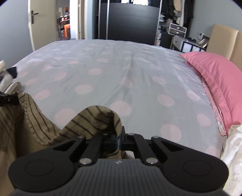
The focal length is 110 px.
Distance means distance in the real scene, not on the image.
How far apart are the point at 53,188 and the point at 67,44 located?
46.90 inches

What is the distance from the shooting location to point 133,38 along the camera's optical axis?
1.91 meters

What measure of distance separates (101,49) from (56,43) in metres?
0.67

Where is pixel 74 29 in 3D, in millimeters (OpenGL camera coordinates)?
(-1420, 2338, -2912)

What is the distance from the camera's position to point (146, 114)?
35.6 cm

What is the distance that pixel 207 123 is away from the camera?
0.34 meters

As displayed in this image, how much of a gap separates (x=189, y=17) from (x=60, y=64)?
2.27 metres

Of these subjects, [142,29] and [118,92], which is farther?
[142,29]

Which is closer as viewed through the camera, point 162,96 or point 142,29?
point 162,96

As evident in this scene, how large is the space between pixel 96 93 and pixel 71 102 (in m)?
0.10

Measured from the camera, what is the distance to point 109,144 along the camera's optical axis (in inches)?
3.60

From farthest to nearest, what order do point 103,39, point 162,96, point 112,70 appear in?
point 103,39, point 112,70, point 162,96

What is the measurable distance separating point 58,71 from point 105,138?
0.56 meters

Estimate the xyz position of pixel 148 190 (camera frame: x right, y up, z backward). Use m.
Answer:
(0.012, -0.037, -0.035)

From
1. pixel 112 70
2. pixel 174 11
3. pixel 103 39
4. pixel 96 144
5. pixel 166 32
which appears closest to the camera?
pixel 96 144

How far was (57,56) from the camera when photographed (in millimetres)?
707

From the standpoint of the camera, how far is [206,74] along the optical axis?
52.6 cm

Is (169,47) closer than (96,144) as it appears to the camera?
No

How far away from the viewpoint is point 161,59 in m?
0.75

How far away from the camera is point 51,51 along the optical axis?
31.81 inches

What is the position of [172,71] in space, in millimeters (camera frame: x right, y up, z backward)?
(325, 183, -620)

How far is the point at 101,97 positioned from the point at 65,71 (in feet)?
0.94

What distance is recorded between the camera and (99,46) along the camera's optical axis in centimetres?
88.1
